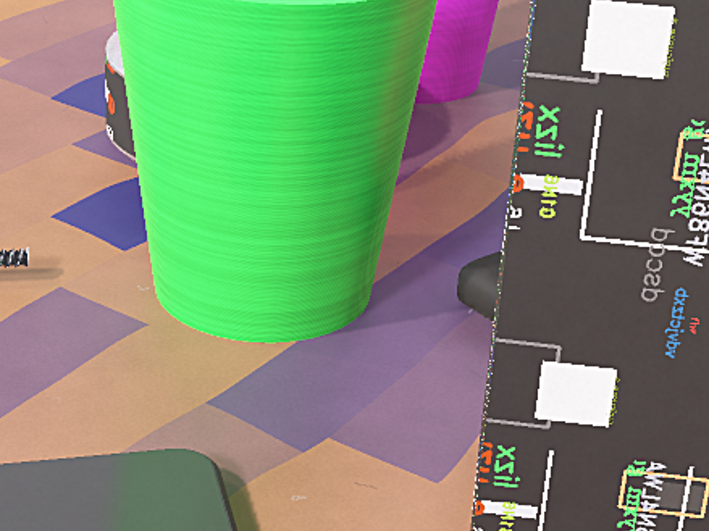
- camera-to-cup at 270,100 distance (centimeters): 40
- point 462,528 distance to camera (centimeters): 38
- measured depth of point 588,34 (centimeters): 26
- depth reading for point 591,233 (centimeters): 28
